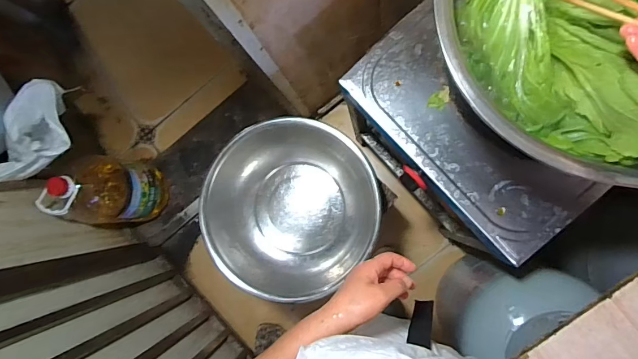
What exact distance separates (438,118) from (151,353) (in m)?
0.89

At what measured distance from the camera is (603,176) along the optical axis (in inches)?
17.43

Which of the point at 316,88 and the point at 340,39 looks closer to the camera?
the point at 340,39

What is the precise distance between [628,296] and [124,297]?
43.92 inches

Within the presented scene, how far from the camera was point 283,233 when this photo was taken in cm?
86.7

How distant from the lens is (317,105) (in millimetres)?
1210

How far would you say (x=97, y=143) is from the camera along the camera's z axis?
1436 mm

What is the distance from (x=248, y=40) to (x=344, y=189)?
35.5 centimetres

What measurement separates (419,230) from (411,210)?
2.87 inches

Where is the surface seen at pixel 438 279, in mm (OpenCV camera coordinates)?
(371, 311, 1236)

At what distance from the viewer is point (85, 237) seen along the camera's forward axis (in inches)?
44.74

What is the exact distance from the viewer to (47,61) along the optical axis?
1.41 m

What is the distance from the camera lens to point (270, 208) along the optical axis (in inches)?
34.89

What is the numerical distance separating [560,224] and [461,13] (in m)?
0.37

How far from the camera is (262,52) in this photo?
2.430 ft

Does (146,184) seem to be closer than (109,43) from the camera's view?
Yes

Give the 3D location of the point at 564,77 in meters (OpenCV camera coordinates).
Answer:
(0.317, -0.132, 0.515)

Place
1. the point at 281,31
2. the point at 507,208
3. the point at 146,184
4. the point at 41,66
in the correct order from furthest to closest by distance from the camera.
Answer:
the point at 41,66
the point at 146,184
the point at 281,31
the point at 507,208

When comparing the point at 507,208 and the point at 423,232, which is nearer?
the point at 507,208

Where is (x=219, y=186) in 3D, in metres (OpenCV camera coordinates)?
(-0.202, 0.015, 0.796)

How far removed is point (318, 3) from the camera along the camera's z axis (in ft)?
2.40

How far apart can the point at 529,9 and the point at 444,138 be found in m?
0.22

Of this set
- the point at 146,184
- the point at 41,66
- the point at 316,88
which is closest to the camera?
the point at 316,88
